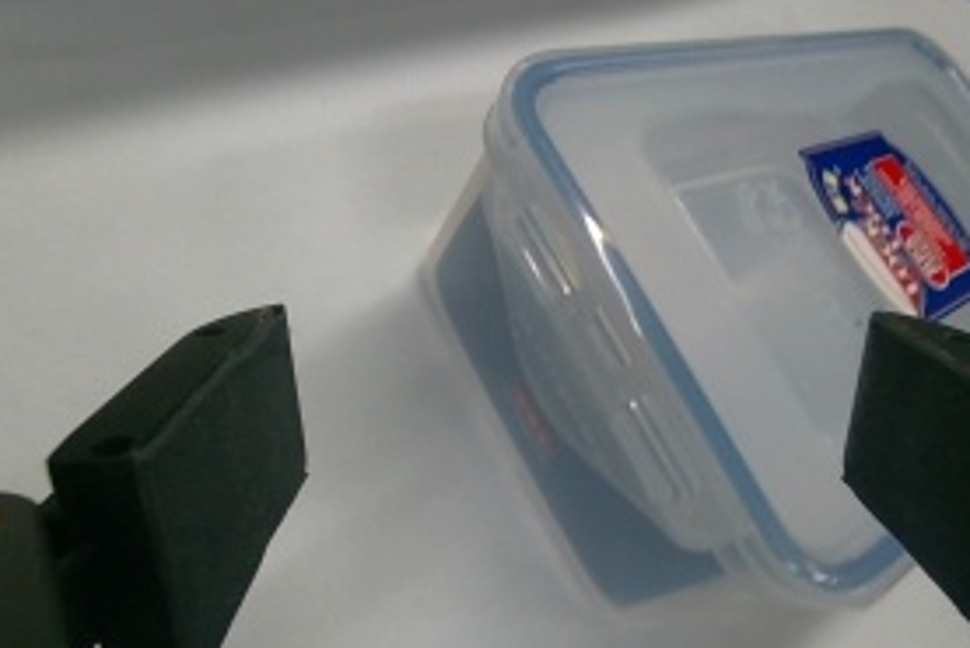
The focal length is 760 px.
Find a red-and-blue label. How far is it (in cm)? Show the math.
Position in the image: (898, 225)
Edges: (841, 143), (951, 309)
Size in the image = √((951 − 841)² + (309 − 143)²) = 199 px
Actual size ≈ 5.0 cm
Depth = focal length × actual size ÷ size in the image = 760 × 5.0 ÷ 199 = 19.1 cm
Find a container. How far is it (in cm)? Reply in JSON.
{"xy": [751, 190], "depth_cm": 16.8}
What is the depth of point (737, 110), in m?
0.178
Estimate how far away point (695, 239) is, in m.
0.152
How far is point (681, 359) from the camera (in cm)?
13.7
